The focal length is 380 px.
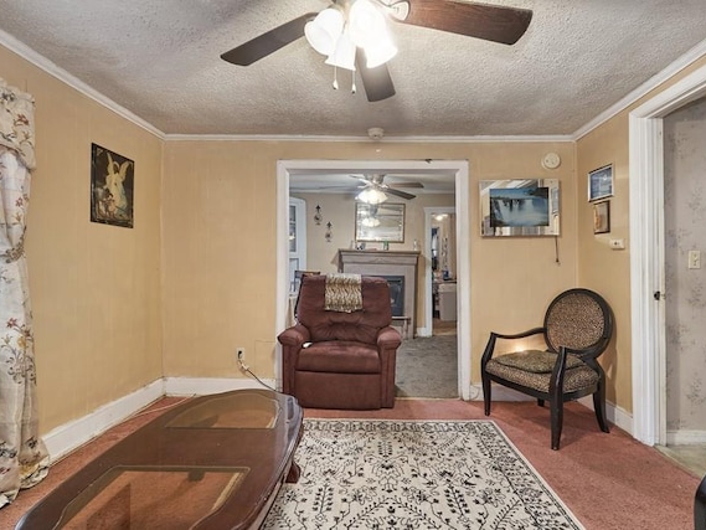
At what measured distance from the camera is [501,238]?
10.6 feet

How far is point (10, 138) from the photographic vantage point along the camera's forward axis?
6.08ft

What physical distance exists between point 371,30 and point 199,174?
8.00ft

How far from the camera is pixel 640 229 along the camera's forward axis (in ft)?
7.79

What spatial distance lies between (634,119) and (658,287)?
1086mm

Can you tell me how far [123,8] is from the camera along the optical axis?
5.47 ft

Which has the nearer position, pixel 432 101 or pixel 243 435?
pixel 243 435

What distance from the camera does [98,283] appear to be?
8.51 ft

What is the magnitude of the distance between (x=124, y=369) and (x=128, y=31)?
2.22 metres

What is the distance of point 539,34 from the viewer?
1798 millimetres

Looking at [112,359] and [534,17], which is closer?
[534,17]

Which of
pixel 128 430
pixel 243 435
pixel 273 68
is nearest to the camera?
pixel 243 435

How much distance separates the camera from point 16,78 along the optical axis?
200cm

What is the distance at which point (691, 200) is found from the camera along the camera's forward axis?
92.7 inches

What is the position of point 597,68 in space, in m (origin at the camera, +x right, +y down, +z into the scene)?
(1.39, -1.11, 2.11)

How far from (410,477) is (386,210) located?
4.49m

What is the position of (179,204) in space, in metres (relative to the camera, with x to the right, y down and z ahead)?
(-1.51, -0.53, 3.35)

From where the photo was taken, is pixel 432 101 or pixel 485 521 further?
pixel 432 101

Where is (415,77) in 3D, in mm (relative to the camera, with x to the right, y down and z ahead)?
(370, -1109, 2239)

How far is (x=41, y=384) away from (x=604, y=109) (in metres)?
3.98

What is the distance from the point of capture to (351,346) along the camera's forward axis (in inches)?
123

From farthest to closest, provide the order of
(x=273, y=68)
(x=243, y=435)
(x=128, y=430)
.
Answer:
1. (x=128, y=430)
2. (x=273, y=68)
3. (x=243, y=435)

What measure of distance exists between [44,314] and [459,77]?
2.73 meters
